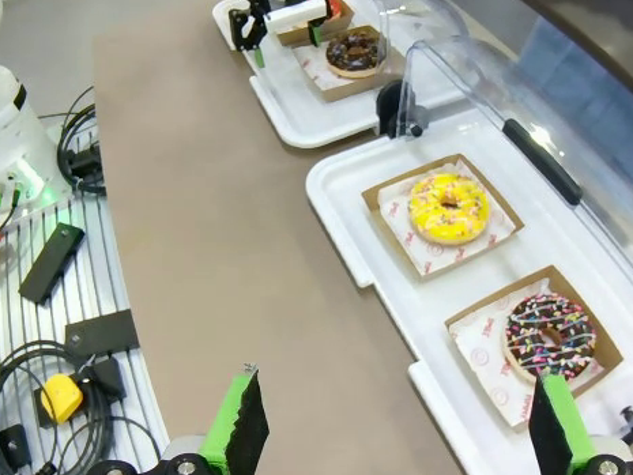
Were the yellow donut located at (448, 207) swapped with the dark sprinkled donut located at (351, 53), would the yellow donut located at (448, 207) move toward the right side of the frame?
A. yes
B. no
B
Rotate the picture 270 degrees clockwise. Does the dark sprinkled donut located at (351, 53) end up above or below the yellow donut located at (448, 207)?
A. below
B. above
A
